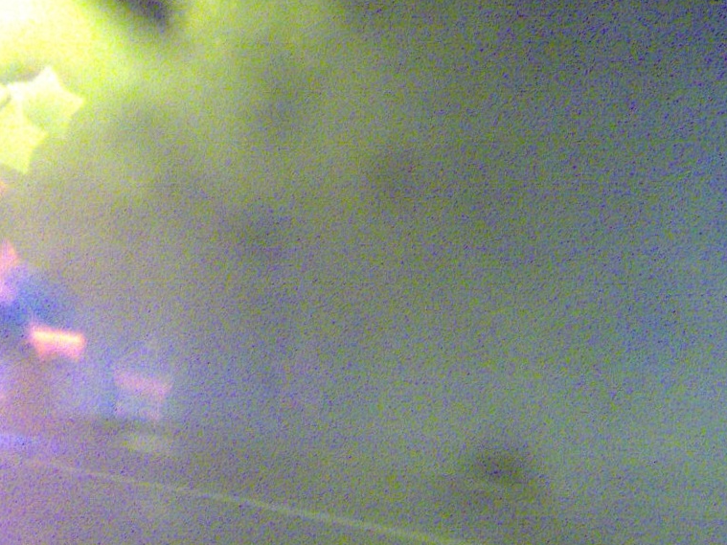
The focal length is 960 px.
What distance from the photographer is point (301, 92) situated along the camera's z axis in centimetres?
862

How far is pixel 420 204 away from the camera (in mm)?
7820

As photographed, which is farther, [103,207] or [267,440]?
[103,207]

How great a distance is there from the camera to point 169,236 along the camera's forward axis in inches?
392

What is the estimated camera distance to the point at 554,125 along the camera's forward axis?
7.08 meters

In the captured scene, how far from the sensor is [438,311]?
304 inches

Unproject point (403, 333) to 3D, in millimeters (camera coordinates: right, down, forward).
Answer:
(328, 493, 7927)

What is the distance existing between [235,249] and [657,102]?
14.2ft

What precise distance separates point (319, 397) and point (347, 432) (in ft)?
1.44

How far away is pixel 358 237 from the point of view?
832 centimetres

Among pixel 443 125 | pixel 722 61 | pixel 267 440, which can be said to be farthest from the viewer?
pixel 267 440

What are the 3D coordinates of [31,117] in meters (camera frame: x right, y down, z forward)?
(-3.97, -1.80, 11.32)

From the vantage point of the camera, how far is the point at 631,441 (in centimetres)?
652

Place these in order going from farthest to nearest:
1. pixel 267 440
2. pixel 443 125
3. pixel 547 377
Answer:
pixel 267 440 → pixel 443 125 → pixel 547 377

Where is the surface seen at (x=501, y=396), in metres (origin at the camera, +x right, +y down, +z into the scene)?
(1.04, 0.92, 7.31)

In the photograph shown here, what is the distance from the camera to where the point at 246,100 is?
29.7 feet

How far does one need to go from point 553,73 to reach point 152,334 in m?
5.65

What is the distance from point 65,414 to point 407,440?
3502mm

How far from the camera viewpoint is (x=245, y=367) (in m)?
9.11

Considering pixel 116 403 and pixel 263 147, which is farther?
pixel 263 147

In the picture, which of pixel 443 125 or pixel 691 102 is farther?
pixel 443 125

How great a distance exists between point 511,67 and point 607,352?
2201 mm

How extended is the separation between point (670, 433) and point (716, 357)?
58 centimetres
